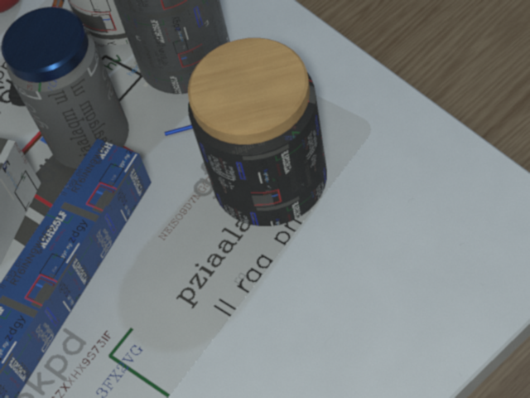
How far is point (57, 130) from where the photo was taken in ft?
2.497

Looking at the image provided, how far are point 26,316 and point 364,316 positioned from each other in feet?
0.776

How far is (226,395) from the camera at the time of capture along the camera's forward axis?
0.696 metres

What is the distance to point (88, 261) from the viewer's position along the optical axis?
744mm

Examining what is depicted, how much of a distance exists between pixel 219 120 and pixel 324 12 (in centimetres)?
138.1

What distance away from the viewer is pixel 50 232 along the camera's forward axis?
0.733 m

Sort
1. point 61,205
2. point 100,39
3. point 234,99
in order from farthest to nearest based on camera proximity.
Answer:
point 100,39 → point 61,205 → point 234,99

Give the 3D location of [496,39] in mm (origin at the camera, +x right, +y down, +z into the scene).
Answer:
(438, -301, 1909)

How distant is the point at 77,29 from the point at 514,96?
4.145 ft

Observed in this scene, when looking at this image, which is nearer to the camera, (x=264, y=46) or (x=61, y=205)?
(x=264, y=46)

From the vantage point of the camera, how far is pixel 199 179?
0.792 metres

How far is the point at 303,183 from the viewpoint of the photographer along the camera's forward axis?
0.724 m

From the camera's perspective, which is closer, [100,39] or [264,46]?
[264,46]

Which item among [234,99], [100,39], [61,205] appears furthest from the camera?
[100,39]

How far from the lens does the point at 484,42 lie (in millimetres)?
1909

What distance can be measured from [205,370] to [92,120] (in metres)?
0.207

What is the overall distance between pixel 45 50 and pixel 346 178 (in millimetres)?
243

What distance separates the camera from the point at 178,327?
0.728 meters

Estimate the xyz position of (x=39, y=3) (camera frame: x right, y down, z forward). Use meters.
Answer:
(-0.205, -0.177, 0.916)

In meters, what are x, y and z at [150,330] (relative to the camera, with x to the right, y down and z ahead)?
(-0.083, 0.095, 0.729)

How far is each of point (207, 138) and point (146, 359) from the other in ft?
0.543

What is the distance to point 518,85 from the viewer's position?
6.059 feet
